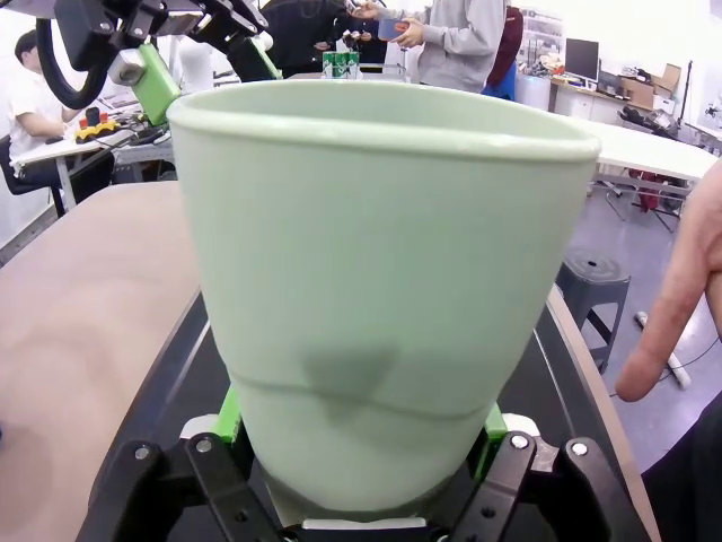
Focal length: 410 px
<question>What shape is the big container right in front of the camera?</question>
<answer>It is a rounded cup shape that is wider at the rim and narrows toward the base.</answer>
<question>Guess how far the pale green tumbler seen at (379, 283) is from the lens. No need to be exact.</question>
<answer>Roughly 6cm from the viewpoint.</answer>
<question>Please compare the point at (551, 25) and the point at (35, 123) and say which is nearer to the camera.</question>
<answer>Should be the point at (35, 123).</answer>
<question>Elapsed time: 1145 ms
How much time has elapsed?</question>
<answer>1145 ms</answer>
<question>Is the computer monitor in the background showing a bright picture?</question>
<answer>No, its screen looks dark.</answer>
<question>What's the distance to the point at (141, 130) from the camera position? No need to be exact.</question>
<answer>Around 149cm.</answer>
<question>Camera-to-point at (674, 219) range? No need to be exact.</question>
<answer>I'd estimate 270cm.</answer>
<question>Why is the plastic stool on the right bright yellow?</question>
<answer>The stool on the right is actually dark grey, not bright yellow.</answer>
